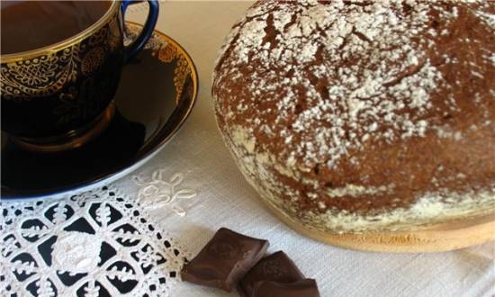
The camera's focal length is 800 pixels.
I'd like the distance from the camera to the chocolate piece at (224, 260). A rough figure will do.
About 34cm from the camera.

